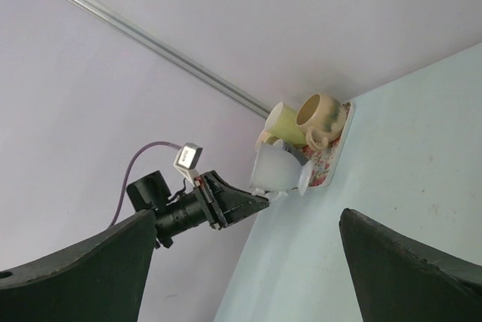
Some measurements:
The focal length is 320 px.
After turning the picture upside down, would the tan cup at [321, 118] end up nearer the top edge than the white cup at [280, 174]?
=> No.
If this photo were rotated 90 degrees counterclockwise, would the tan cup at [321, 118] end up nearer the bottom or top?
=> Top.
